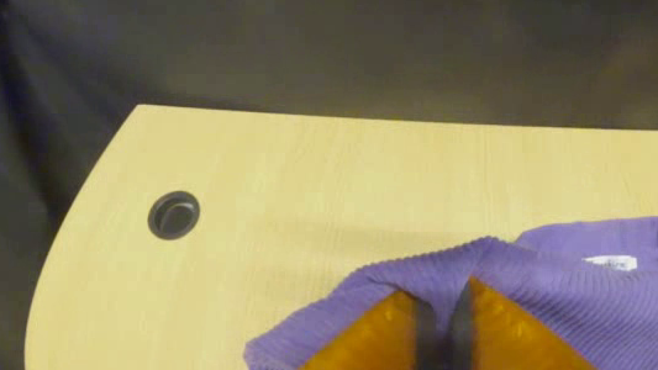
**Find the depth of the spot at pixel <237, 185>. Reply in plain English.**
The spot at pixel <237, 185> lies at roughly 15.5 inches from the camera.

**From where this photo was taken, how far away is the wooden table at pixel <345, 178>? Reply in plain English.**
The wooden table at pixel <345, 178> is at a depth of 14.8 inches.

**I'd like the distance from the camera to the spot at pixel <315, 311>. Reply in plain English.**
The depth of the spot at pixel <315, 311> is 6.1 inches.

